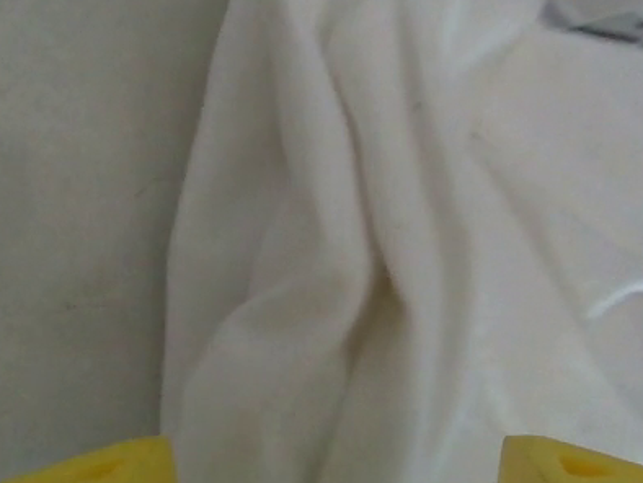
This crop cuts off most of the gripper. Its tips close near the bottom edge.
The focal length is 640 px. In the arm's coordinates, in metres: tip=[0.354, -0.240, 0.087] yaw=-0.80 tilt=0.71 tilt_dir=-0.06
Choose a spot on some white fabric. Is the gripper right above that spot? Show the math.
White fabric: pixel (469, 222)
Where the gripper would land: (250, 421)
Error right in the image ≈ 0.040 m
Error up in the image ≈ 0.037 m
Image right, in the arm's axes = (cos(yaw), sin(yaw)) = (cos(-0.80), sin(-0.80)) = (0.697, -0.717)
Image up, in the arm's axes = (-sin(yaw), cos(yaw)) = (0.717, 0.697)
Move = error right · image right + error up · image up = 0.040 · (0.697, -0.717) + 0.037 · (0.717, 0.697) = (0.054, -0.003) m
Goal = tip + move = (0.354, -0.240) + (0.054, -0.003) = (0.408, -0.243) m
Length of the move = √(0.054² + (-0.003)²) = 0.054 m
Lined up (within 0.02 m)? 0.054 ≥ 0.02, so no
